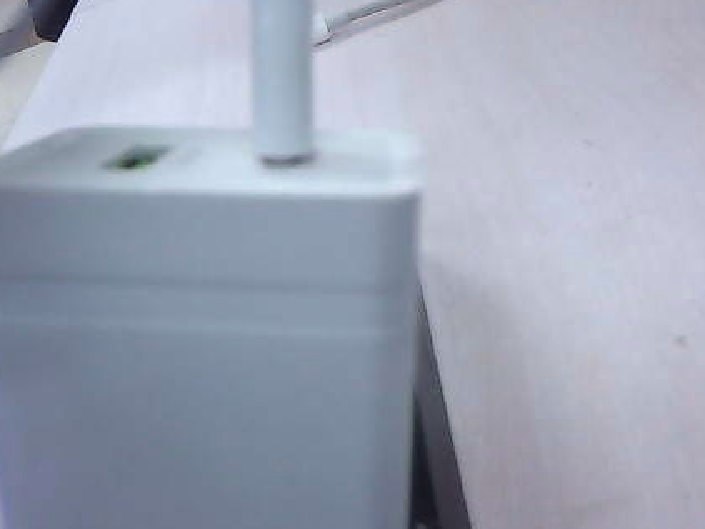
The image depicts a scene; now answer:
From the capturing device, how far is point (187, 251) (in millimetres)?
67

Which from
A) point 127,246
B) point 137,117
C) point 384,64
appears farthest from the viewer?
point 137,117

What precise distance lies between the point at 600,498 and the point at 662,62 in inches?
5.70

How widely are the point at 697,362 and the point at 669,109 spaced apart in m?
0.089

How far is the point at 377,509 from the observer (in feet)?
0.250

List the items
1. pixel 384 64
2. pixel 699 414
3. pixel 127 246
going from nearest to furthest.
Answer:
pixel 127 246 → pixel 699 414 → pixel 384 64

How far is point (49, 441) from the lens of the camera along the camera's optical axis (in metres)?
0.074

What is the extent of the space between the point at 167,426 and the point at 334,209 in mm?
28

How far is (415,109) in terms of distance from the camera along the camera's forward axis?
26.4 centimetres

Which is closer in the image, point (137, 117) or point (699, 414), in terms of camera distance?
point (699, 414)

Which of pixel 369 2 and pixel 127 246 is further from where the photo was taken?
pixel 369 2

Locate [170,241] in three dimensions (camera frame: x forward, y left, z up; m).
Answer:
(0.067, 0.016, 0.002)

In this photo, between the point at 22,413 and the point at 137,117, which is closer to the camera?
the point at 22,413

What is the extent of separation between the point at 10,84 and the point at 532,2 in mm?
2908

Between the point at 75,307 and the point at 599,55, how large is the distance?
0.723 ft

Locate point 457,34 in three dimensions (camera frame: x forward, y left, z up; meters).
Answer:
(0.291, -0.040, 0.088)

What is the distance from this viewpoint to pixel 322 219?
0.066 m

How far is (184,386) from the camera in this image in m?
0.072

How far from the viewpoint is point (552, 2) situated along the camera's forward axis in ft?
0.929

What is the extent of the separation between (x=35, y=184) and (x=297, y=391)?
31mm

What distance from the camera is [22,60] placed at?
2948 millimetres

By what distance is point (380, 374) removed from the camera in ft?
0.233

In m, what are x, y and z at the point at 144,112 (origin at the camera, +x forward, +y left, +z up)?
(0.335, 0.094, 0.068)
